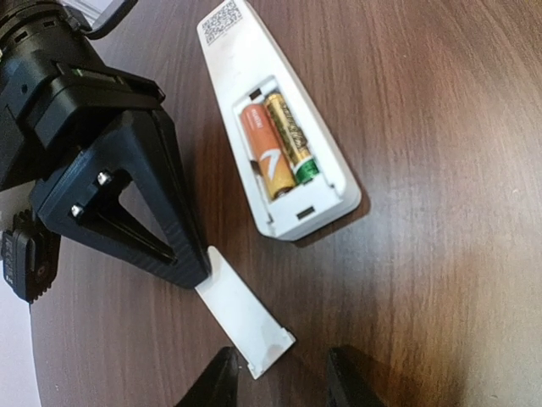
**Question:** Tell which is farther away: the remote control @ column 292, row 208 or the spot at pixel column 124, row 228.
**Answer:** the spot at pixel column 124, row 228

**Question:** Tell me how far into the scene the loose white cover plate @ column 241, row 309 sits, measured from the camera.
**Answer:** 12.1 centimeters

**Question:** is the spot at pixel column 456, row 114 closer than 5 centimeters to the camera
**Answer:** no

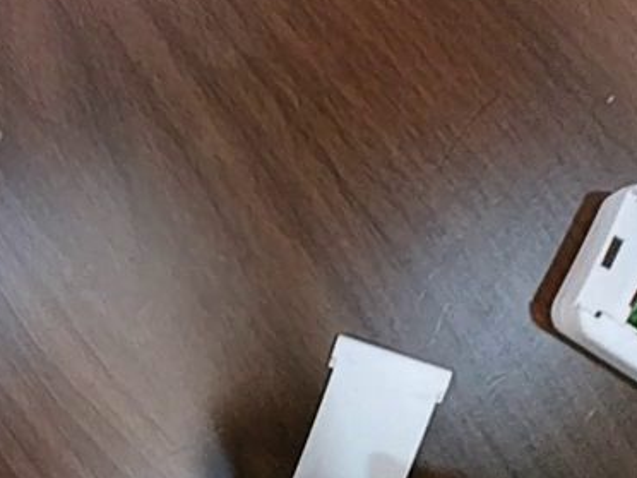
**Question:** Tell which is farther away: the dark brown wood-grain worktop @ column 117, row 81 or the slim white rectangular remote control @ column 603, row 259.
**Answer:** the dark brown wood-grain worktop

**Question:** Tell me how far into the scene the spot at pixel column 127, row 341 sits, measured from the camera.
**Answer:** 13.3 centimeters

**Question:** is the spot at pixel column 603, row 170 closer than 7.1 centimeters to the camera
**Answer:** no

